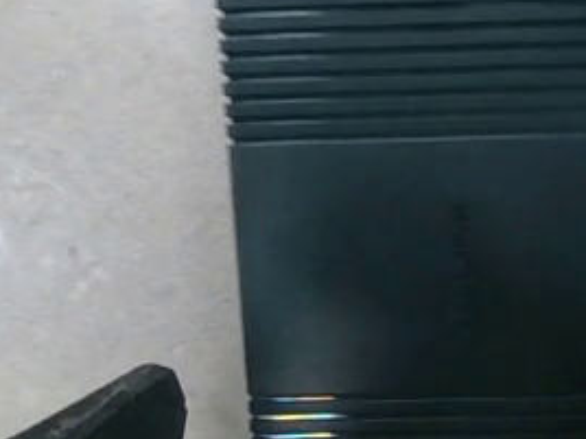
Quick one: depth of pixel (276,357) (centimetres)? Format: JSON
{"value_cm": 15}
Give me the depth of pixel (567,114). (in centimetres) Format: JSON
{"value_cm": 13}
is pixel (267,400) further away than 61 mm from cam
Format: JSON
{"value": true}
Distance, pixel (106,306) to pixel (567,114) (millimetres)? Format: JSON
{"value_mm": 91}
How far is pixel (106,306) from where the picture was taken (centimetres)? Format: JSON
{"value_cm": 18}
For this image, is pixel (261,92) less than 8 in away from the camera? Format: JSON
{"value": true}
